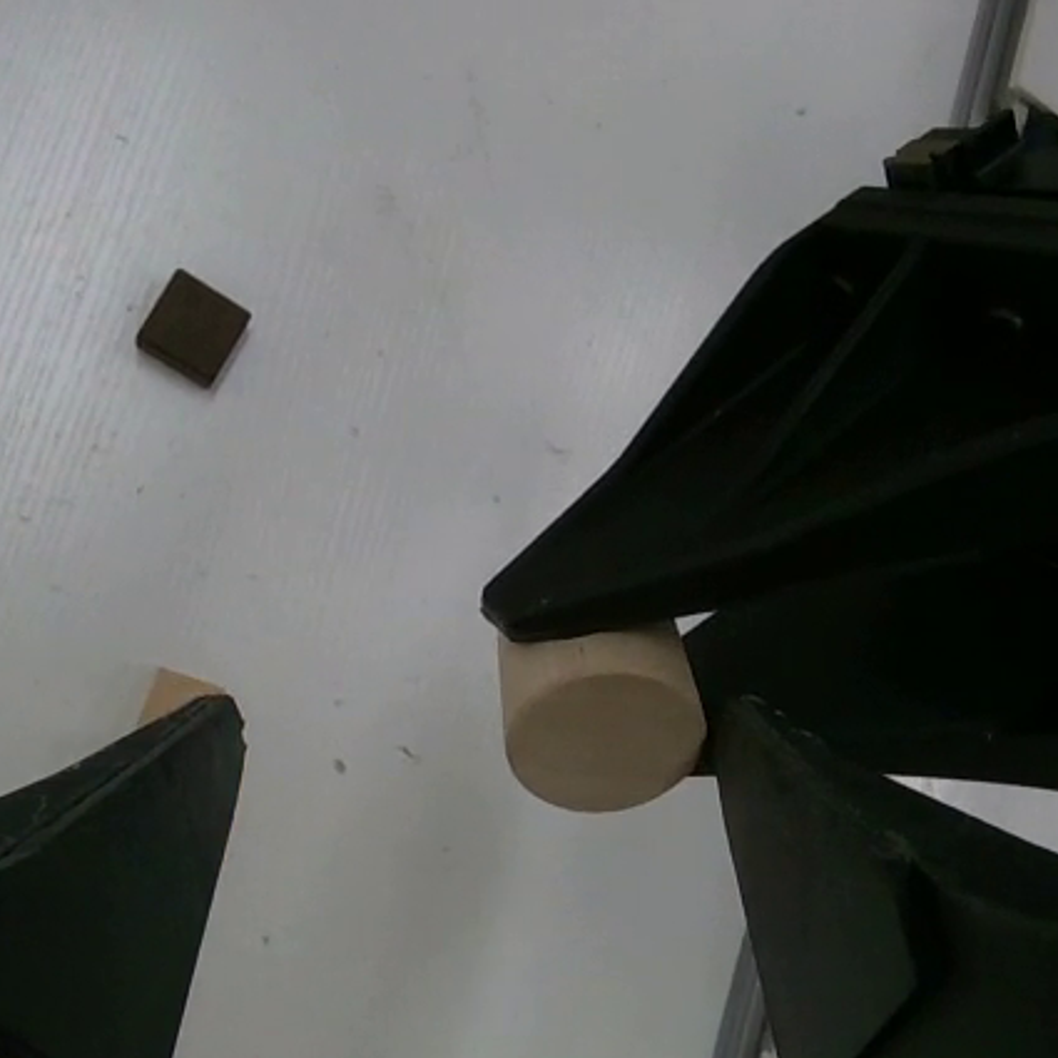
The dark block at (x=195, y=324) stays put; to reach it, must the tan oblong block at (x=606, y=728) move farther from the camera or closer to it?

farther

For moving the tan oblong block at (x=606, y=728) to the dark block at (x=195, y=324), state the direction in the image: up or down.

up

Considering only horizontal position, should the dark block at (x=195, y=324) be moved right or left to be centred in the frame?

right

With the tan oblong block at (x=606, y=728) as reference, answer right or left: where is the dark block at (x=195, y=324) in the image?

left

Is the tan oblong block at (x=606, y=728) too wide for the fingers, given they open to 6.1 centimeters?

no

